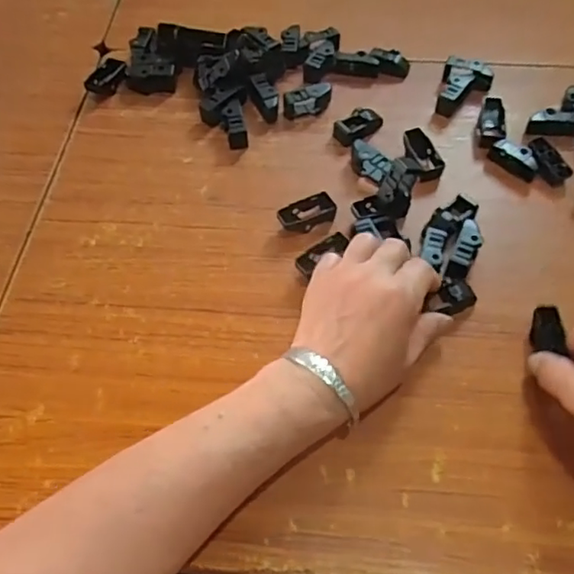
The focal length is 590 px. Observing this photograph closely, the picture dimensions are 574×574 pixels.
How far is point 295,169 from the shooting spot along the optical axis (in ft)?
1.768

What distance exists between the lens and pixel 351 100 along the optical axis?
0.586 metres

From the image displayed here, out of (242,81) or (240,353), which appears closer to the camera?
(240,353)

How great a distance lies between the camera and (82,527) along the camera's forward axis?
0.922 feet

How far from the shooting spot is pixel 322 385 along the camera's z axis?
14.22 inches

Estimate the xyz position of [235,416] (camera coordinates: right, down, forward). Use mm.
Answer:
(-30, 76, 345)

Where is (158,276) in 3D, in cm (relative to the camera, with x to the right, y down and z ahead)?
(-10.4, -0.8, 47.5)

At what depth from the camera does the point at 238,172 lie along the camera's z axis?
21.20 inches

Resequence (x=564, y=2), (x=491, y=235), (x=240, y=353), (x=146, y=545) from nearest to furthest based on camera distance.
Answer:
(x=146, y=545) → (x=240, y=353) → (x=491, y=235) → (x=564, y=2)

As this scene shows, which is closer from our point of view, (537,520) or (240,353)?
(537,520)

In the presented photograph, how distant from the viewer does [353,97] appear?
0.588 m

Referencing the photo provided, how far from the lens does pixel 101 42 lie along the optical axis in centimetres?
64.5

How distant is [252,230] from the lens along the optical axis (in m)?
0.503

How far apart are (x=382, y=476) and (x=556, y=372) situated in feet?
0.434

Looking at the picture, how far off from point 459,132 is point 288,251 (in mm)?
211

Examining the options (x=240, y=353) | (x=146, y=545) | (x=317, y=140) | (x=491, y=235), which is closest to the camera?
(x=146, y=545)

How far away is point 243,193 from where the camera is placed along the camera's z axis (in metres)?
0.525

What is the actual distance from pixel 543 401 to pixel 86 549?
1.016ft

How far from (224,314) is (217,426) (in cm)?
13.4

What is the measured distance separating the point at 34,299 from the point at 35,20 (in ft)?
1.255

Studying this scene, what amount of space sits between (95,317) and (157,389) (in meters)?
0.081

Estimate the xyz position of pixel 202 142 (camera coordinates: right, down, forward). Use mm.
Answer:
(-81, -139, 561)

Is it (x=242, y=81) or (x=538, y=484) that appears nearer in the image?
(x=538, y=484)
